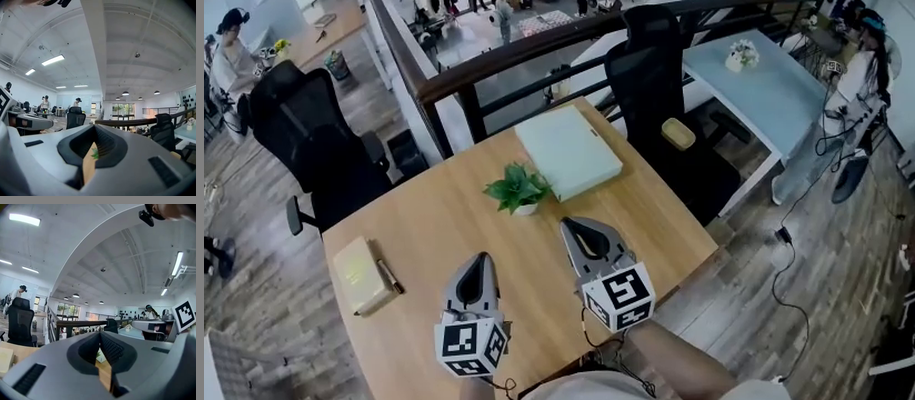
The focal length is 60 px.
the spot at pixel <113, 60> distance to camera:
9 ft
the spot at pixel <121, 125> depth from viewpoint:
2 ft
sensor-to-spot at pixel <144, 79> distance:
14 ft
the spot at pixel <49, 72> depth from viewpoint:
12 ft
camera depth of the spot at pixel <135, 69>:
11 ft
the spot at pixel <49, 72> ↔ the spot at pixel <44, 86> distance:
5 ft
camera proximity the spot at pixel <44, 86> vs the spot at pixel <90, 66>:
The spot at pixel <90, 66>
